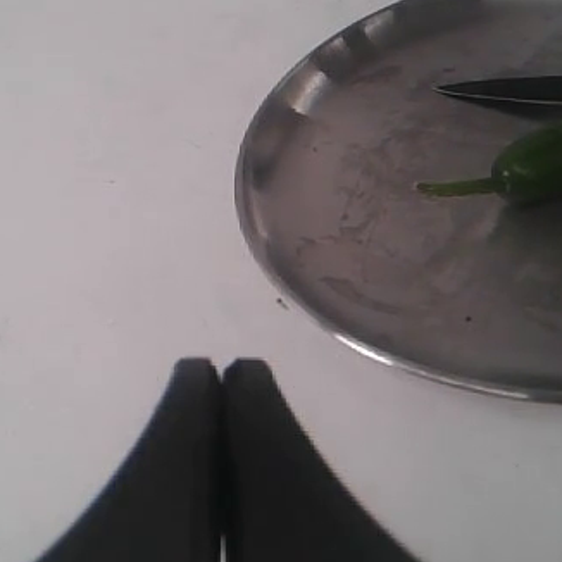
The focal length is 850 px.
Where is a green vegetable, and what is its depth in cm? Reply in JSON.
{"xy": [554, 159], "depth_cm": 28.2}
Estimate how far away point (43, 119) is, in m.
0.452
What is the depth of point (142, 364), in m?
0.294
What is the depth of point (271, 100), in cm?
38.1
